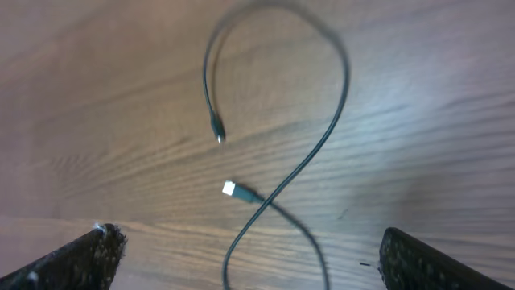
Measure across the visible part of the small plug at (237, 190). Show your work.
True span ≈ 5.0 cm
Edges: (223, 185), (262, 200)
Apparent span = √((262 - 223)² + (200 - 185)²) = 42 px
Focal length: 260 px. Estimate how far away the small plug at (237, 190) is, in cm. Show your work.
Depth = focal length · true span / apparent span = 260 · 5.0 / 42 = 31.0 cm
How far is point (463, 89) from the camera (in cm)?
22.4
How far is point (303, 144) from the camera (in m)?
0.287
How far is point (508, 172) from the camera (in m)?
0.208
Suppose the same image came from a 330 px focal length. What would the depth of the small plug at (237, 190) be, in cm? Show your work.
Depth = focal length · true span / apparent span = 330 · 5.0 / 42 = 39.3 cm
